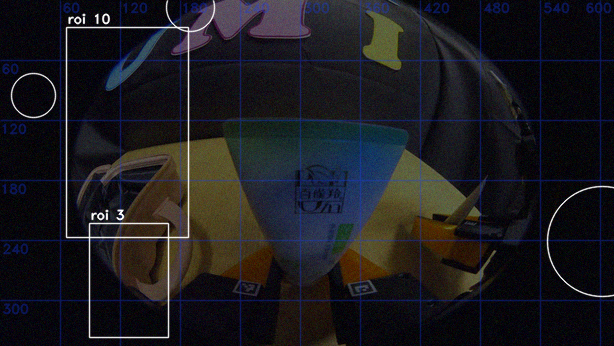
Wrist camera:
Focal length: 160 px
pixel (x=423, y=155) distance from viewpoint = 23.6 inches
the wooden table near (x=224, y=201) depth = 8.0 inches
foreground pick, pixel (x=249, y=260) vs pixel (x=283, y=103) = Pixel (x=249, y=260)
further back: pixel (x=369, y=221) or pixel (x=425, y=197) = Pixel (x=425, y=197)
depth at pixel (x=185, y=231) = 3.9 inches
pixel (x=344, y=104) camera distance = 15.8 inches
